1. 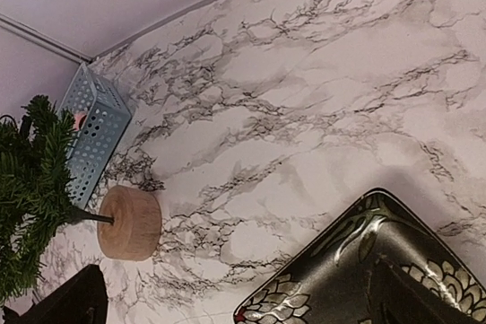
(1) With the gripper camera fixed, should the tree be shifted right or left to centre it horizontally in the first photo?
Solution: right
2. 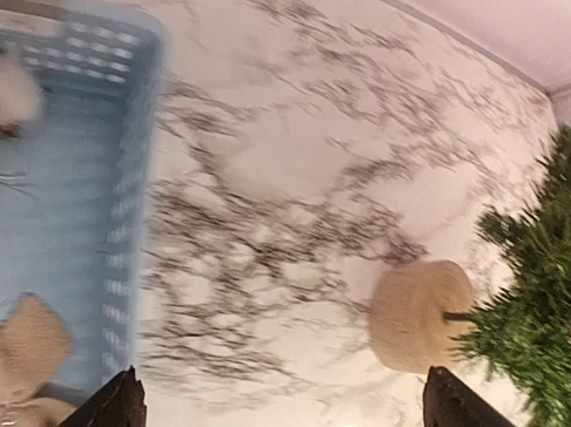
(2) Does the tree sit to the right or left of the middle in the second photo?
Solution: right
